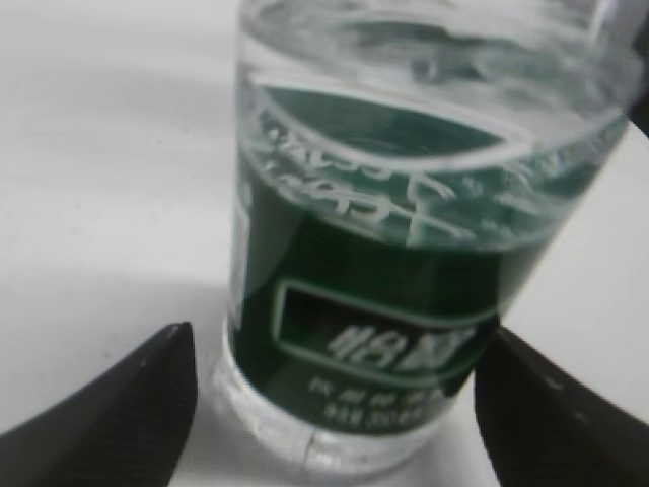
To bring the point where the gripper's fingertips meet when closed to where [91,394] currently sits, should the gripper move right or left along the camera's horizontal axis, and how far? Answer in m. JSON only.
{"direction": "left", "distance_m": 0.042}

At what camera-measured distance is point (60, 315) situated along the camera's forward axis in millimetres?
128

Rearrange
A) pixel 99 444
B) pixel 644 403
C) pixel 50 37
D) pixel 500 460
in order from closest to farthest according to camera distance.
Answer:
pixel 99 444, pixel 500 460, pixel 644 403, pixel 50 37

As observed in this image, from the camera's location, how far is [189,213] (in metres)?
0.167

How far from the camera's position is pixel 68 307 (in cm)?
13.0

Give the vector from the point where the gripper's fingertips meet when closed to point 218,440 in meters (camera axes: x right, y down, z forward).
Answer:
(-0.026, 0.016, -0.009)

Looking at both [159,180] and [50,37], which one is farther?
[50,37]

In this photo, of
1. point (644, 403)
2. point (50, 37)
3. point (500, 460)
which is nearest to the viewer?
point (500, 460)

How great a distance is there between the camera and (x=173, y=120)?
0.691 feet

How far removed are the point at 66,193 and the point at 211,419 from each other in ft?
0.310

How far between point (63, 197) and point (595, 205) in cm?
20.9

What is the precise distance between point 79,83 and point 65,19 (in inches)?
2.99

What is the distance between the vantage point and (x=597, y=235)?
0.200 meters

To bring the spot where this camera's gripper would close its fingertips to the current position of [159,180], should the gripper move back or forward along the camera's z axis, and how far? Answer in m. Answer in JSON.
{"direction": "forward", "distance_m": 0.058}

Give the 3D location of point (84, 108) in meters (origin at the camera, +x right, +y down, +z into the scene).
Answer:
(-0.098, -0.049, 0.206)

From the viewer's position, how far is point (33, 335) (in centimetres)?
12.3

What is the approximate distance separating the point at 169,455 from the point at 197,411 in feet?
0.043

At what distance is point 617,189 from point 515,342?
0.533 feet

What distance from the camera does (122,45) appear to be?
0.259 m

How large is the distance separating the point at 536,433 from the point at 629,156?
0.725 feet

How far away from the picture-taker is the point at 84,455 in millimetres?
69

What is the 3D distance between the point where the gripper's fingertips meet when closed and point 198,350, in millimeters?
35

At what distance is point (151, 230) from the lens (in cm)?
15.8

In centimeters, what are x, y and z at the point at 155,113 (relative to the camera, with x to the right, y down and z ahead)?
(-7.2, -4.8, 21.3)

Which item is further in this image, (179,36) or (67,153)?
(179,36)

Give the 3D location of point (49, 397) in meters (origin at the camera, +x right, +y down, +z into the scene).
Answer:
(-0.061, 0.038, 0.112)

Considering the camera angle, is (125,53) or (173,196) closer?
(173,196)
